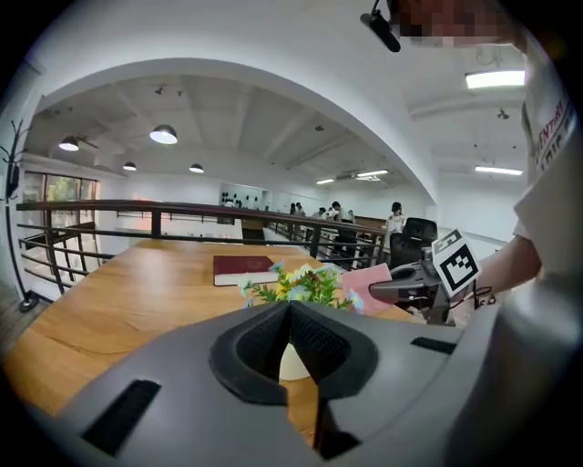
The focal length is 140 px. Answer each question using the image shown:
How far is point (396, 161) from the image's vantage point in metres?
1.701

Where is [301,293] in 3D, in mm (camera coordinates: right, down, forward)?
(18, 85, 187)

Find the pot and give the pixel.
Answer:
(293, 364)

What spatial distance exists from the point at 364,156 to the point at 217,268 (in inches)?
204.80

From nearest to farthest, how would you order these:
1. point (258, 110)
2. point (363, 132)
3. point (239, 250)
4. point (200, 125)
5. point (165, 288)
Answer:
point (165, 288) < point (239, 250) < point (363, 132) < point (258, 110) < point (200, 125)

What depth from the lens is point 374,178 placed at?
4.250 meters

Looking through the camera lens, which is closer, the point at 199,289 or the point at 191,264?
the point at 199,289

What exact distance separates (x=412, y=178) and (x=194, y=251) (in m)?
3.433

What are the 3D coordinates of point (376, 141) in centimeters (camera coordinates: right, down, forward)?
(112.7, -117.7, 138.5)

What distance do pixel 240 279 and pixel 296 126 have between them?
14.393 ft

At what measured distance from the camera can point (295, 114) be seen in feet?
9.372

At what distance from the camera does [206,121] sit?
310.8 centimetres

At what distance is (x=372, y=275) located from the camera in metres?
0.248

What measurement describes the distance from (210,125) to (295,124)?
8.782ft

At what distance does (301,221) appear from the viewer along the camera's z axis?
3.608 feet

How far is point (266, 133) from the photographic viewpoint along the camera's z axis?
392.3 centimetres

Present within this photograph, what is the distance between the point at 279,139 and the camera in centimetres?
417.8

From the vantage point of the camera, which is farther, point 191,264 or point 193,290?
point 191,264
